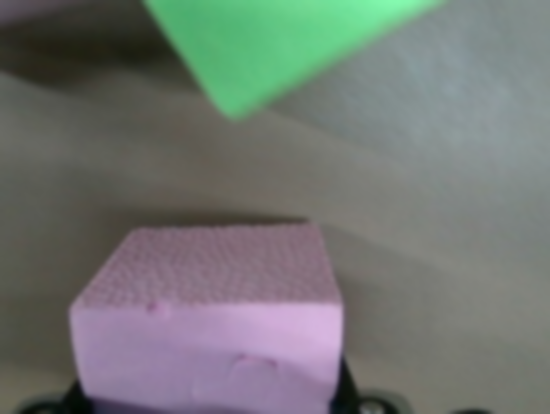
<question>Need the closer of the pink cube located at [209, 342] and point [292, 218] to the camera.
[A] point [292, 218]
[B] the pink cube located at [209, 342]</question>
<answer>[B] the pink cube located at [209, 342]</answer>
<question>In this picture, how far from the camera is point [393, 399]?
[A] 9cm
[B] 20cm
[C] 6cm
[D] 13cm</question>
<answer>[B] 20cm</answer>
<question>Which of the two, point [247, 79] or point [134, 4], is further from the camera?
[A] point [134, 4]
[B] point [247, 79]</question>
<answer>[A] point [134, 4]</answer>
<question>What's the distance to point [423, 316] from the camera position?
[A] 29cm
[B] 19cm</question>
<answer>[B] 19cm</answer>
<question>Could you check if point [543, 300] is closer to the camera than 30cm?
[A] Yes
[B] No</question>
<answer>[A] Yes</answer>
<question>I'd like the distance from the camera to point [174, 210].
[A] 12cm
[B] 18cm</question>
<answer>[B] 18cm</answer>
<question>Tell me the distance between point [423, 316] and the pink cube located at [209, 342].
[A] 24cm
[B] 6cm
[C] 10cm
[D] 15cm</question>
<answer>[C] 10cm</answer>
